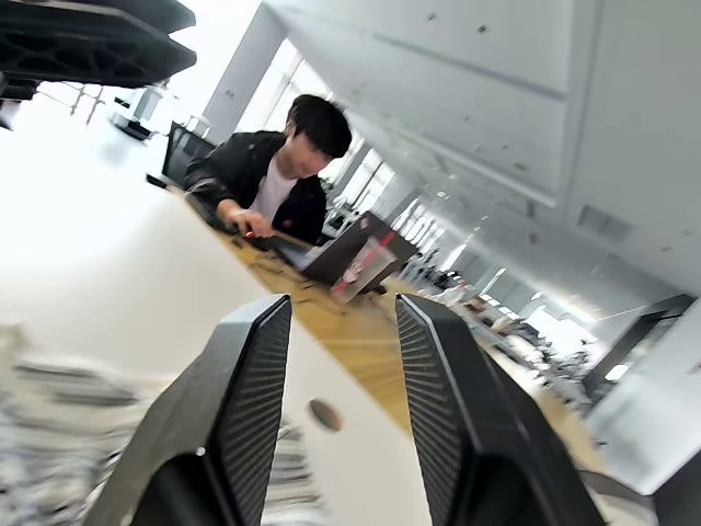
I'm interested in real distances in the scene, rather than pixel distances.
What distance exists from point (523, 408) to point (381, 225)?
739 mm

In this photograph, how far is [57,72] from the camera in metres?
0.128

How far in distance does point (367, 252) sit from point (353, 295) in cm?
10.9

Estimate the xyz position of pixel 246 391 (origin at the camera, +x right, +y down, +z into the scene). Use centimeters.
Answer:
(-1.9, 2.1, 6.4)

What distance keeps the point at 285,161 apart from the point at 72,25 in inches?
34.48

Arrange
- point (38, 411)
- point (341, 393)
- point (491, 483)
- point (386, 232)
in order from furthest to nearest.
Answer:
point (386, 232) → point (341, 393) → point (38, 411) → point (491, 483)

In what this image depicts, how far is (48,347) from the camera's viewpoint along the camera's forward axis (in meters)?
0.244

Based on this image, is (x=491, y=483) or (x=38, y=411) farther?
(x=38, y=411)

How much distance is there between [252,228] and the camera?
2.672ft

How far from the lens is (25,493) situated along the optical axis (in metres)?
0.164

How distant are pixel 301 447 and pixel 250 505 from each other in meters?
0.275

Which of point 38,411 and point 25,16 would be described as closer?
point 25,16

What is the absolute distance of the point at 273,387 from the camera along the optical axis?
0.259 ft

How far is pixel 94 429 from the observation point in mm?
215

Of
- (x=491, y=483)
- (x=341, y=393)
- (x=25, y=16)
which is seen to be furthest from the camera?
(x=341, y=393)

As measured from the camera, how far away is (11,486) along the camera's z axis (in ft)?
0.533

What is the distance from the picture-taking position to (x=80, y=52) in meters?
0.128

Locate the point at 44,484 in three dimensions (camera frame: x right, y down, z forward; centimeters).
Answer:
(-16.2, 10.8, 17.3)

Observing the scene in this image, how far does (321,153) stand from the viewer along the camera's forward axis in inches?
36.55

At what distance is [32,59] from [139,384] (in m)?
0.224

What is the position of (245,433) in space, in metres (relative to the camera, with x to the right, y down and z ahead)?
(-0.019, 0.028, 0.063)

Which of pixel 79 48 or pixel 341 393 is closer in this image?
pixel 79 48

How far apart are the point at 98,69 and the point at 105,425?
210 mm
